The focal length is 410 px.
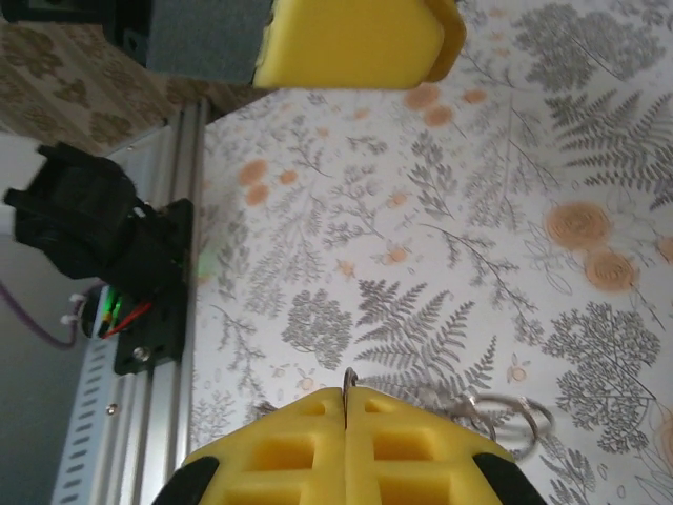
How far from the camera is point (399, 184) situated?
0.372 meters

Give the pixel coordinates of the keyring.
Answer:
[507,413]

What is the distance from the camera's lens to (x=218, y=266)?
40.4cm

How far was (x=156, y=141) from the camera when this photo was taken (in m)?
0.598

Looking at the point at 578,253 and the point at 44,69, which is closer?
the point at 578,253

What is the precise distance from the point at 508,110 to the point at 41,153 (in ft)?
1.283

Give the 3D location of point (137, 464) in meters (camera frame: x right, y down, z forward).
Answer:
(-0.159, 0.166, 0.318)

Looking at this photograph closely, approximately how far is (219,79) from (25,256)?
621mm

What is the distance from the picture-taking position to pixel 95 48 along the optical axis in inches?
21.08

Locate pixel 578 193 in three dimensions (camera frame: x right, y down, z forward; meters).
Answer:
(0.177, -0.044, 0.300)

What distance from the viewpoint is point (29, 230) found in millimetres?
304

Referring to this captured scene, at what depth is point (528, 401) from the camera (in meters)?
0.240

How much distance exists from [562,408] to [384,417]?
0.205 meters

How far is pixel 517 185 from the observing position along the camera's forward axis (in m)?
0.324

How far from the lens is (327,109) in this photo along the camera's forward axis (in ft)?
1.571

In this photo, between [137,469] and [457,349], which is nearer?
[457,349]

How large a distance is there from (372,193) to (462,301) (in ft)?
0.454

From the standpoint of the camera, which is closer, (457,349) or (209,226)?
(457,349)
